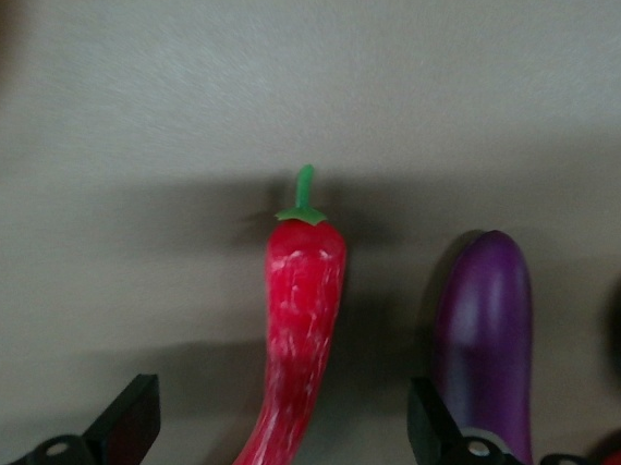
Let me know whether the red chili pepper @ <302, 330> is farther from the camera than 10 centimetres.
yes
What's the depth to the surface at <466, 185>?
17.9 centimetres
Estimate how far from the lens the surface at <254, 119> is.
16.5 centimetres
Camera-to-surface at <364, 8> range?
16.0 centimetres
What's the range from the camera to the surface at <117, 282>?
17.4 centimetres
